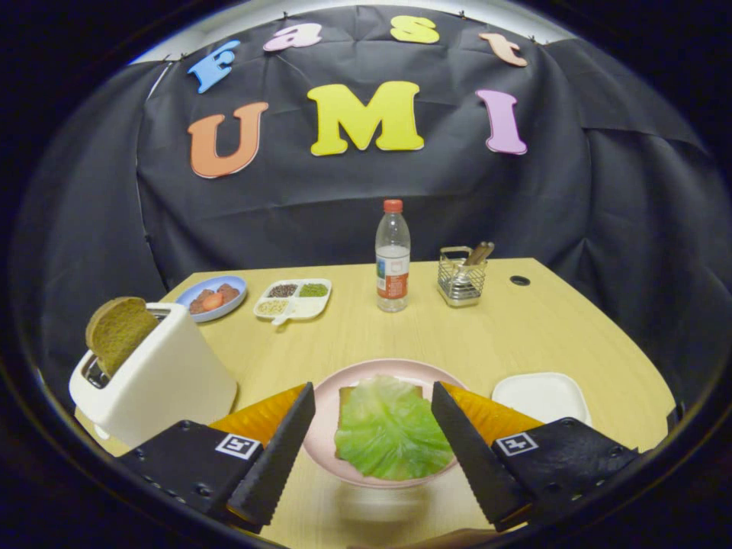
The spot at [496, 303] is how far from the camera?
It's 48.9 centimetres away.

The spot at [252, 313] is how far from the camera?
It's 50.2 centimetres away.

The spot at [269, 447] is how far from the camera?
It's 6.7 centimetres away.

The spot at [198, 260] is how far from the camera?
It's 80.4 centimetres away.

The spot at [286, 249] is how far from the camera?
It's 82.3 centimetres away.

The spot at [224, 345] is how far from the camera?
It's 39.2 centimetres away.

